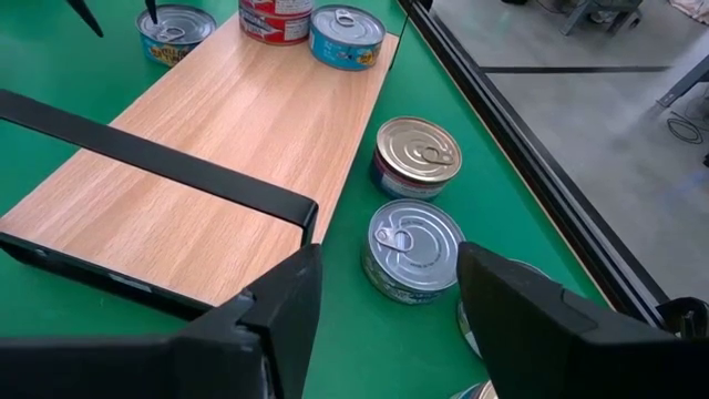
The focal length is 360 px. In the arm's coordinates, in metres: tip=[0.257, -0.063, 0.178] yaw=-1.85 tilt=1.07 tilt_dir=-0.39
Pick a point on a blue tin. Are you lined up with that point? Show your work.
Blue tin: at (346, 36)
Where the gripper would land if lowered straight down: (324, 379)
Offset right in the image ≈ 0.000 m
Offset up in the image ≈ 0.331 m
Image right, in the arm's axes = (cos(yaw), sin(yaw)) = (cos(-1.85), sin(-1.85)) = (-0.276, -0.961)
Image up, in the arm's axes = (-sin(yaw), cos(yaw)) = (0.961, -0.276)
Move = offset right × image right + offset up × image up = 0.000 × (-0.276, -0.961) + 0.331 × (0.961, -0.276) = (0.318, -0.091) m
Target = tip + move = (0.257, -0.063) + (0.318, -0.091) = (0.575, -0.154) m
Distance to move = √(0.318² + (-0.091)²) = 0.331 m
Lined up (within 0.02 m)? 0.331 ≥ 0.02, so no
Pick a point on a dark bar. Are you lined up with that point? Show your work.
Dark bar: at (155, 166)
Where the gripper would land if lowered straight down: (324, 379)
Offset right in the image ≈ -0.077 m
Offset up in the image ≈ 0.029 m
Image right, in the arm's axes = (cos(yaw), sin(yaw)) = (cos(-1.85), sin(-1.85)) = (-0.276, -0.961)
Image up, in the arm's axes = (-sin(yaw), cos(yaw)) = (0.961, -0.276)
Move = offset right × image right + offset up × image up = -0.077 × (-0.276, -0.961) + 0.029 × (0.961, -0.276) = (0.049, 0.066) m
Target = tip + move = (0.257, -0.063) + (0.049, 0.066) = (0.306, 0.003) m
Distance to move = √(0.049² + 0.066²) = 0.082 m
Lined up (within 0.02 m)? 0.082 ≥ 0.02, so no
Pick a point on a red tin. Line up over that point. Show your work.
Red tin: at (274, 21)
Where the gripper would land if lowered straight down: (324, 379)
Offset right in the image ≈ -0.078 m
Offset up in the image ≈ 0.340 m
Image right, in the arm's axes = (cos(yaw), sin(yaw)) = (cos(-1.85), sin(-1.85)) = (-0.276, -0.961)
Image up, in the arm's axes = (-sin(yaw), cos(yaw)) = (0.961, -0.276)
Move = offset right × image right + offset up × image up = -0.078 × (-0.276, -0.961) + 0.340 × (0.961, -0.276) = (0.348, -0.019) m
Target = tip + move = (0.257, -0.063) + (0.348, -0.019) = (0.605, -0.082) m
Distance to move = √(0.348² + (-0.019)²) = 0.349 m
Lined up already (within 0.02 m)? 0.349 ≥ 0.02, so no
